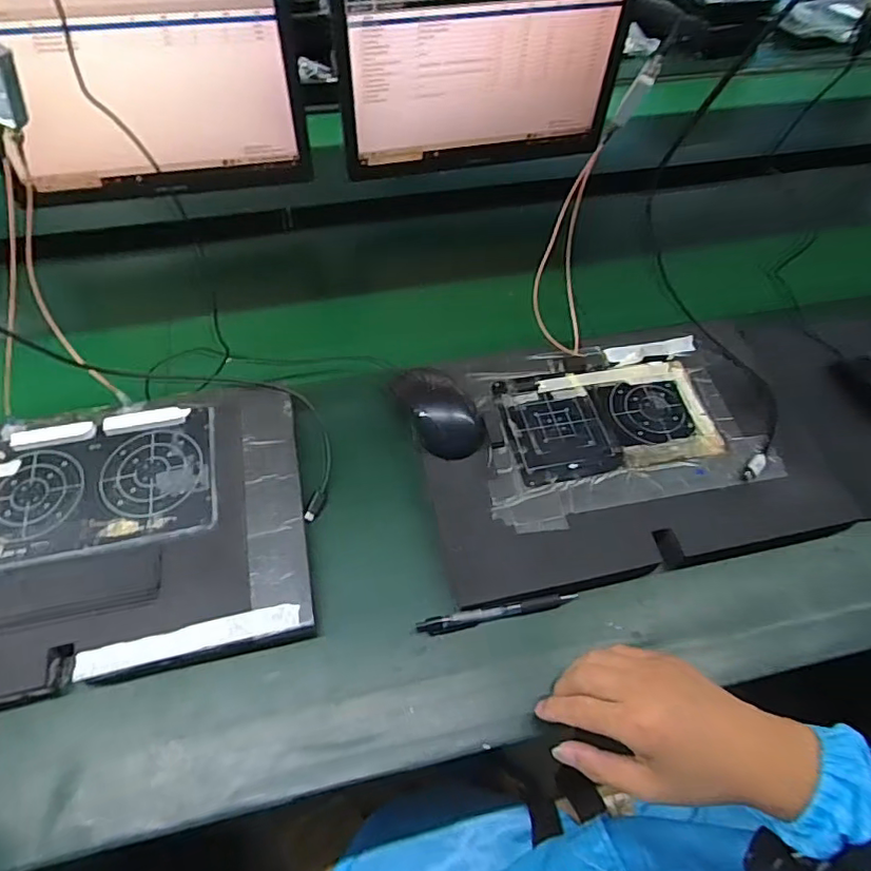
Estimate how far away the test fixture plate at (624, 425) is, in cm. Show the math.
Edges: (504, 436), (702, 402)
True size across the view ≈ 20.3 cm
Size in the image = √((702 - 504)² + (436 - 402)²) = 201 px
Focal length ≈ 590 px
Depth = focal length × true size / size in the image = 590 × 20.3 / 201 = 59.6 cm
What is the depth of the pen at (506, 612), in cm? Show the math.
Edges: (415, 630), (577, 597)
True size across the view ≈ 14.4 cm
Size in the image = √((577 - 415)² + (630 - 597)²) = 165 px
Depth = focal length × true size / size in the image = 590 × 14.4 / 165 = 51.5 cm
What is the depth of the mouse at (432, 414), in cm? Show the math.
Edges: (409, 369), (469, 457)
True size across the view ≈ 10.8 cm
Size in the image = √((469 - 409)² + (457 - 369)²) = 107 px
Depth = focal length × true size / size in the image = 590 × 10.8 / 107 = 59.6 cm
